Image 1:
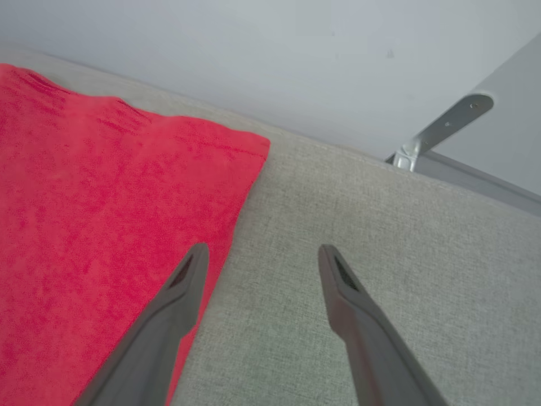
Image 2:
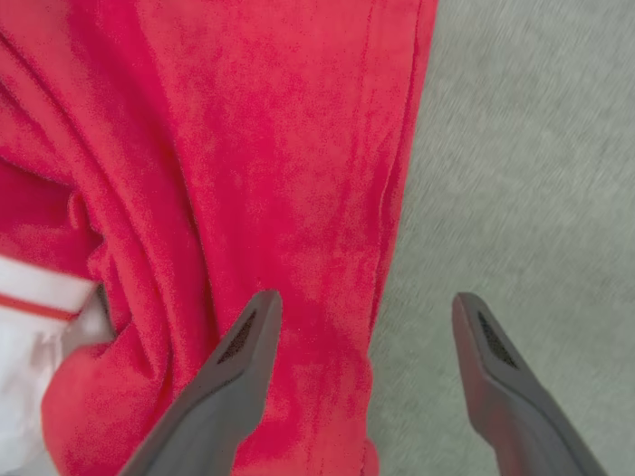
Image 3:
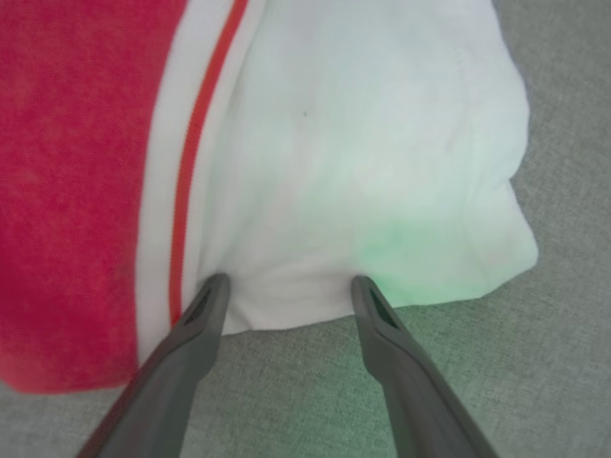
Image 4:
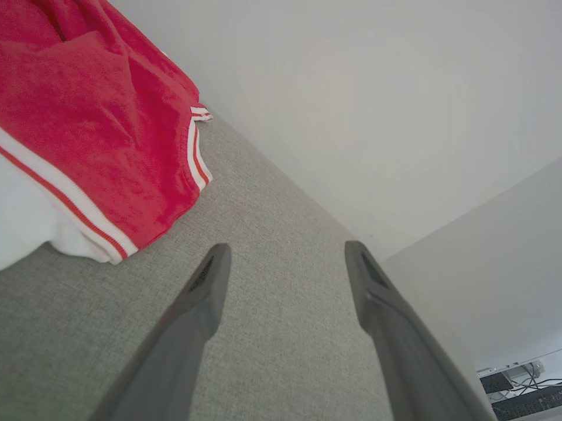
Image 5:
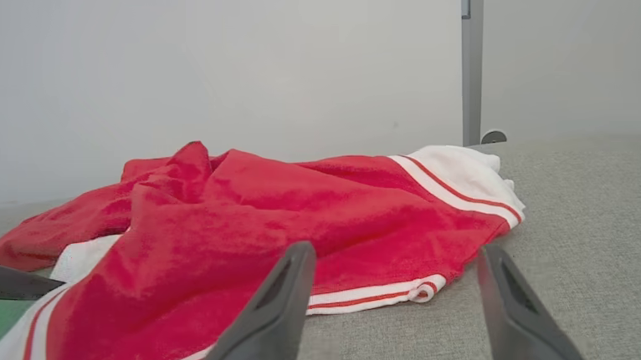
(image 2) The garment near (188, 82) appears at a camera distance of 5.9 inches.
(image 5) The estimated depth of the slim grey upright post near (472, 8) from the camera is 21.9 inches.
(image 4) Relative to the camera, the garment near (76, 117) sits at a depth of 7.0 inches.
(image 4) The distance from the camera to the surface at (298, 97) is 22.4 inches.
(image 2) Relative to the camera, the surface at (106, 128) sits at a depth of 5.5 inches.
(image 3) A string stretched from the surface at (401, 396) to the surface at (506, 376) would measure 3.6 inches.
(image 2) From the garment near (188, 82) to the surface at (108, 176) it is 1.6 inches.
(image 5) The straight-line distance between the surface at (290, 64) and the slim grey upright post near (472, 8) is 10.6 inches.
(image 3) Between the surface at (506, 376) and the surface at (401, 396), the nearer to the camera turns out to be the surface at (401, 396).
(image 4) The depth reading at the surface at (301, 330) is 9.7 inches.
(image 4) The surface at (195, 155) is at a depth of 9.7 inches.
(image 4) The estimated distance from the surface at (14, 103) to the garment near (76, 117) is 1.2 inches.
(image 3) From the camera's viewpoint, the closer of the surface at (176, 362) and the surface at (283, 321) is the surface at (176, 362).
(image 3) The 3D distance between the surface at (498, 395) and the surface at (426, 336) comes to 1.7 inches.
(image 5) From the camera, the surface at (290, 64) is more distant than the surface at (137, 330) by 13.2 inches.
